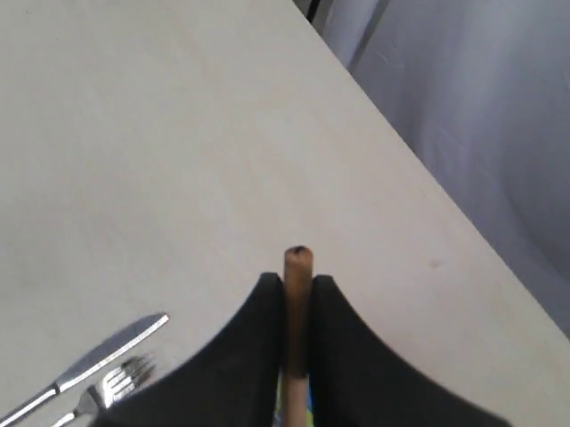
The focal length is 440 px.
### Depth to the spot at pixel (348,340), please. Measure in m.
0.082 m

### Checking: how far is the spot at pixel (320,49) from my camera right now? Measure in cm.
57.6 cm

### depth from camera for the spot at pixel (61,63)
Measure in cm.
49.9 cm

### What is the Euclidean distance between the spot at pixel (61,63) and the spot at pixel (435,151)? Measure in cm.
60.9 cm

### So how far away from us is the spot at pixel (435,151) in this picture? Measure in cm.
79.9 cm

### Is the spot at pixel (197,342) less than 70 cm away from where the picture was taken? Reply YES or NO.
YES

